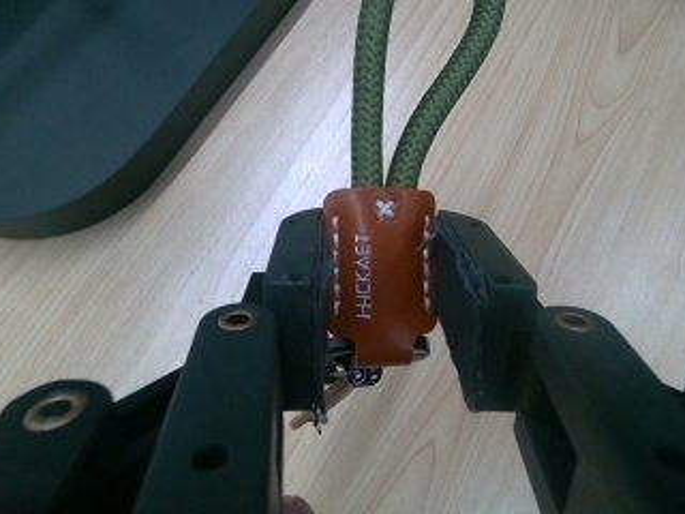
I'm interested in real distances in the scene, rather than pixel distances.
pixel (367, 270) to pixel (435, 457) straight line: 160 mm
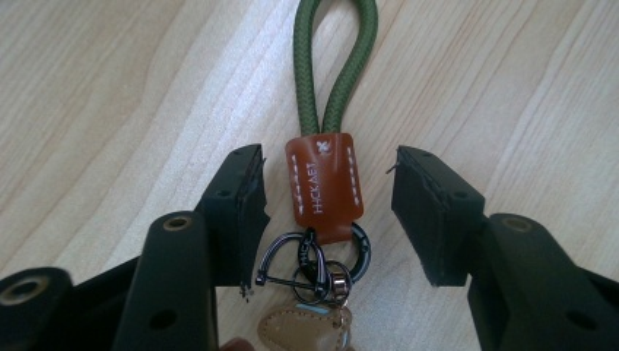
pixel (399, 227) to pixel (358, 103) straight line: 53 mm
